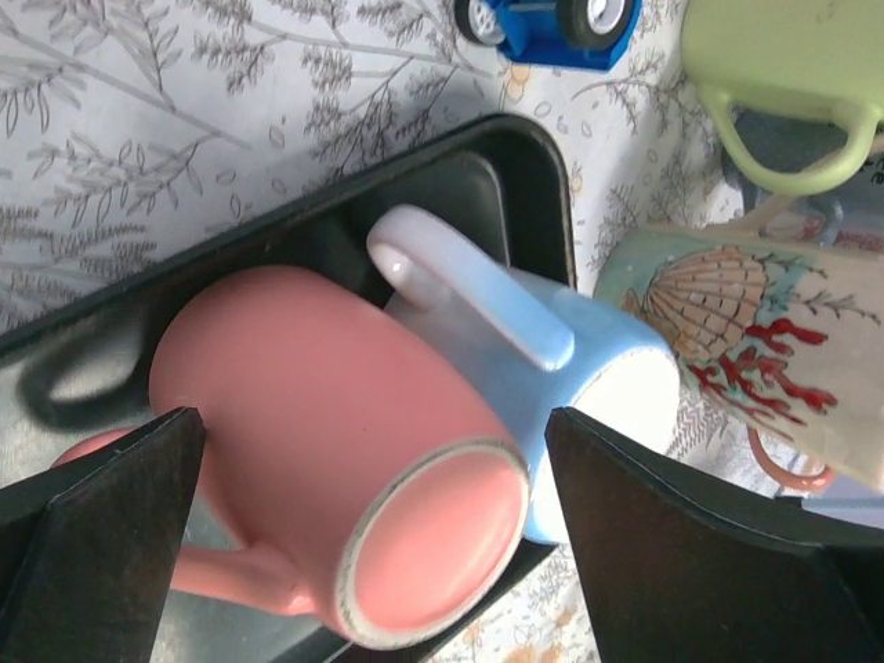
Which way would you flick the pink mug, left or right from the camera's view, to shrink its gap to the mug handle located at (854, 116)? Right
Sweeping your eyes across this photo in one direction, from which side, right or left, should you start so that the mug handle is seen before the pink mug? Right
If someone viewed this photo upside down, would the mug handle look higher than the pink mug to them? No
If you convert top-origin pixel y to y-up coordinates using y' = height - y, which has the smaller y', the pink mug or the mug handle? The pink mug
